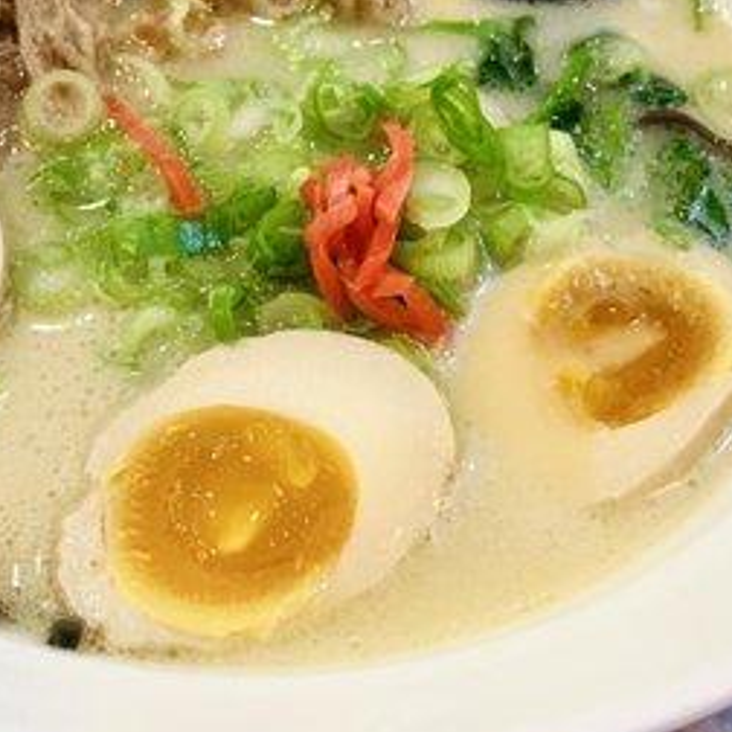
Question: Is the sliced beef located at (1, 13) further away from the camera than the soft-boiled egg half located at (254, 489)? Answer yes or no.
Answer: Yes

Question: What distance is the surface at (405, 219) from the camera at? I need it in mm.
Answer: Approximately 314 mm.

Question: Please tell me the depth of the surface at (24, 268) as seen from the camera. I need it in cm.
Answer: Roughly 31.8 cm.

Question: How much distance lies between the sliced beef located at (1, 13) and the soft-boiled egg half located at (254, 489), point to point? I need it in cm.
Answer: Estimated: 9.8 cm.

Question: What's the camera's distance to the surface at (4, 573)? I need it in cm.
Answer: Close to 28.8 cm.

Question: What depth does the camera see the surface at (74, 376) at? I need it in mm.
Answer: 308 mm or so.

